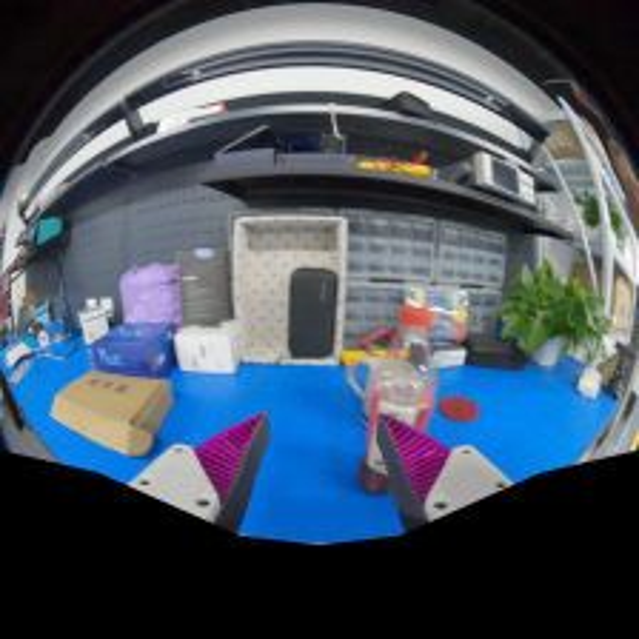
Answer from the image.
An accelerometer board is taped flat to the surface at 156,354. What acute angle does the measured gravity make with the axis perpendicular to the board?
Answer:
90°
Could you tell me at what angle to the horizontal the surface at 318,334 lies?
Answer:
86°
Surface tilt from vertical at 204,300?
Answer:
3°
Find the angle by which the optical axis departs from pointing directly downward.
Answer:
74°
